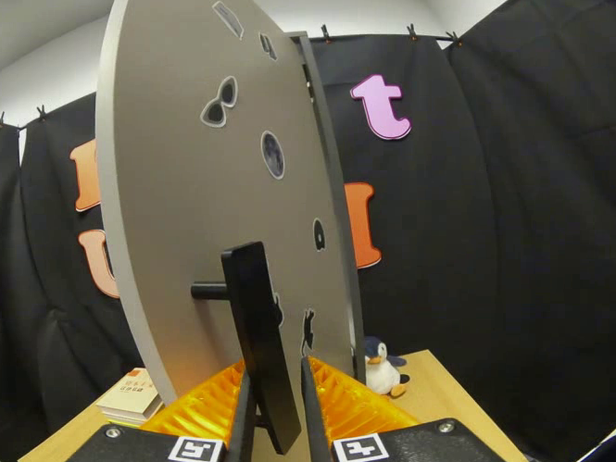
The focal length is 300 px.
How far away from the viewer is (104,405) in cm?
52.5

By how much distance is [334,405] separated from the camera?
92 millimetres

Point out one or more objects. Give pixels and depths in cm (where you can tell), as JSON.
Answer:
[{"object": "shoe cabinet door", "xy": [195, 193]}, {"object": "counter", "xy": [445, 399], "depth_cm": 56.0}]

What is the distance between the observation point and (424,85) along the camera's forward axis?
3.484ft

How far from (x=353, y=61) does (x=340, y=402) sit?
1.323m

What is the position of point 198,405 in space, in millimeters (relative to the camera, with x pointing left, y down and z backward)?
(38, 72, -87)

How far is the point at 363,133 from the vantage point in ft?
3.529

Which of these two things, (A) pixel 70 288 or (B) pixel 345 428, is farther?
(A) pixel 70 288

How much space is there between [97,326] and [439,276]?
1.306 metres

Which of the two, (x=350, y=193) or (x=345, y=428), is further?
(x=350, y=193)

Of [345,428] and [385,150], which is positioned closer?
[345,428]

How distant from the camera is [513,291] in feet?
3.308

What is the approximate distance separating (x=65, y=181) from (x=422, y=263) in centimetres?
140.0

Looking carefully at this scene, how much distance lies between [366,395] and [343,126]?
43.91 inches

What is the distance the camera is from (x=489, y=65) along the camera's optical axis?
91.1cm

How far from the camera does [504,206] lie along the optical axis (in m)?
1.026

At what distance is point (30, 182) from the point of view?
2.756ft

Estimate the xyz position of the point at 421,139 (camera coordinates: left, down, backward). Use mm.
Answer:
(-447, -403, -1070)
